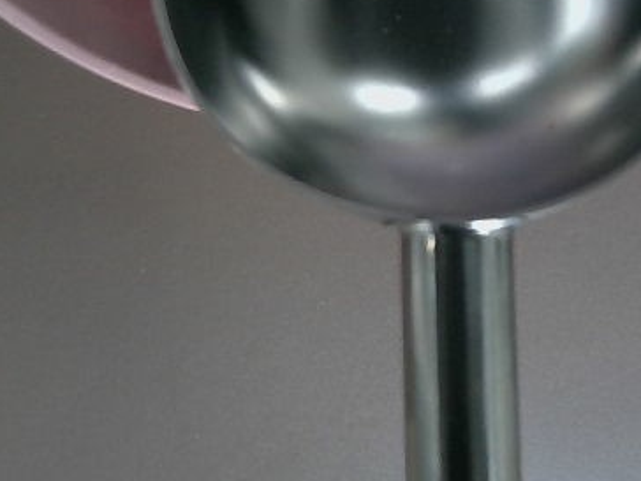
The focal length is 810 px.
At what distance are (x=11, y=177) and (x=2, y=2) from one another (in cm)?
12.1

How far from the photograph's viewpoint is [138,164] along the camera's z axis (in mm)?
268

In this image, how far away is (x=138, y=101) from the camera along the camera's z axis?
26.0cm

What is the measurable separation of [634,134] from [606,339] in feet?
0.651

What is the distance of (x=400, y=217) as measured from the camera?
115 millimetres

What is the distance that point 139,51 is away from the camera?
170 mm

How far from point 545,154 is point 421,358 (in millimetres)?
35

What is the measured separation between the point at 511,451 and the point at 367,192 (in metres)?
0.041

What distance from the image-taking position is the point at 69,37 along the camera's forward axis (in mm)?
162

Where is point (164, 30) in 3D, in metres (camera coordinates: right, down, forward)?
(-0.025, -0.034, 0.131)

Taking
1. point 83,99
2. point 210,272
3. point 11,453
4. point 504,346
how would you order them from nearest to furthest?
point 504,346, point 83,99, point 210,272, point 11,453

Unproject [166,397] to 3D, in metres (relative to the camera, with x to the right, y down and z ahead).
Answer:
(-0.056, 0.057, 0.305)

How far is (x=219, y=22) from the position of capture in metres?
0.123

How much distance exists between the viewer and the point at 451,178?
0.114m

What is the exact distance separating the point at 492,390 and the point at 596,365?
221 millimetres

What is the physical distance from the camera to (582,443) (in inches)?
12.64

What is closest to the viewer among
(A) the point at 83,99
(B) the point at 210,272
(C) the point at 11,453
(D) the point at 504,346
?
(D) the point at 504,346

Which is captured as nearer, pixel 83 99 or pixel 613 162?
pixel 613 162

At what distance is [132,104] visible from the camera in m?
0.260

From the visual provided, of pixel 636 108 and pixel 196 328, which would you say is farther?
pixel 196 328

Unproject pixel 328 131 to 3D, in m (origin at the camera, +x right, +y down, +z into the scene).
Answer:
(0.001, -0.016, 0.118)

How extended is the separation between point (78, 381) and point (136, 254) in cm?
5.5
